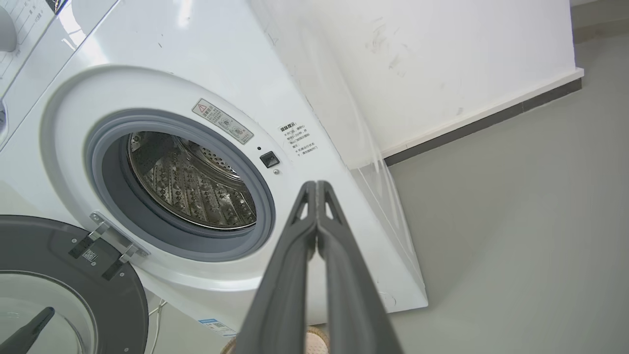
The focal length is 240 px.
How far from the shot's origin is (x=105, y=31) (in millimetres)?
268

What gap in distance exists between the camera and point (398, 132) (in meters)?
0.948

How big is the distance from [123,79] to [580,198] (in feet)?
2.986

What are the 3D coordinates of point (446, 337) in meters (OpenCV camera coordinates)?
(0.272, 0.330, 0.478)

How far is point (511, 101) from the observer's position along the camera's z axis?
2.654ft

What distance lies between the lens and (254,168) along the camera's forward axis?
382 millimetres

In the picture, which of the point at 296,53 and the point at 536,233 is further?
the point at 536,233

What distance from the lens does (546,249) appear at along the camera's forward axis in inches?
19.36

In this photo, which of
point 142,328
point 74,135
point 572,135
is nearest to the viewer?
point 74,135

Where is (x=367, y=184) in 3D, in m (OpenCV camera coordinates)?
(0.095, 0.016, 0.420)

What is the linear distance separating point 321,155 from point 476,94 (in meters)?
0.784

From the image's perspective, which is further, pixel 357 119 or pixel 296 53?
pixel 357 119

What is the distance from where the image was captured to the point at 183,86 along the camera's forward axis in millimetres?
312

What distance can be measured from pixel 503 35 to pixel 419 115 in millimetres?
335

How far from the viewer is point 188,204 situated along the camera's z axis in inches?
25.84

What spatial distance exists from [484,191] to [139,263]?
925mm

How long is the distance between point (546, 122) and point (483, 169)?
26.4 cm

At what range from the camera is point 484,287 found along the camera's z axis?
508 mm

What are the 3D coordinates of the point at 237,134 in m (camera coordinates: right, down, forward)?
(-0.110, -0.057, 0.349)

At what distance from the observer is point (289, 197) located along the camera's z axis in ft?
1.328

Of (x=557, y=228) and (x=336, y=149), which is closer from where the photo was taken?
(x=336, y=149)

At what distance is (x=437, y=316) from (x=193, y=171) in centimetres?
75.1

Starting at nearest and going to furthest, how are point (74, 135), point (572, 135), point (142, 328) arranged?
point (74, 135)
point (142, 328)
point (572, 135)
